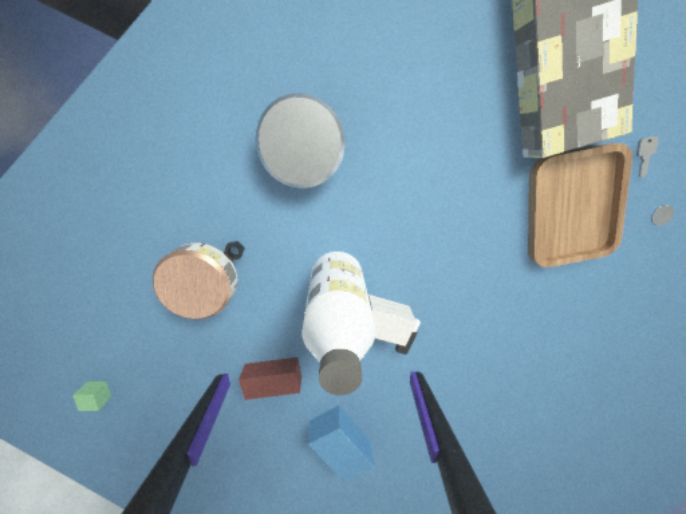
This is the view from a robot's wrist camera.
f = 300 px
Query: Distance from camera: which is greater, the bottle located at (338, 321) or the tray located at (578, 204)? Tell me briefly.
Result: My answer is the tray.
Query: From this vantage point, how far off is the block located at (391, 320)? Tell me briefly.
Result: Around 352 mm.
Query: The can located at (300, 141) or the nut located at (231, 254): which one is nearer the camera? Tell me briefly.
Result: The can is closer to the camera.
